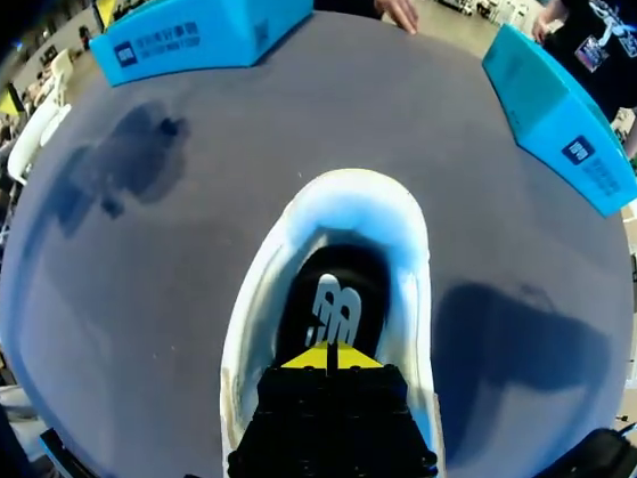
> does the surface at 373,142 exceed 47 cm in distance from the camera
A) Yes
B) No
B) No
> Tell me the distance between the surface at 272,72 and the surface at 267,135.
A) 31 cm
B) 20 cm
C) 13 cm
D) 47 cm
C) 13 cm
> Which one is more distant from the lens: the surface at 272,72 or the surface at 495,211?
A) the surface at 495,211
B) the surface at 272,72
B) the surface at 272,72
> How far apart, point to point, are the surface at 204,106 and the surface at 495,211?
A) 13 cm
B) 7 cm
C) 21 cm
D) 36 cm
D) 36 cm
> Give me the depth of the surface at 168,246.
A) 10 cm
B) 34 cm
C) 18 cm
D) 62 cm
C) 18 cm
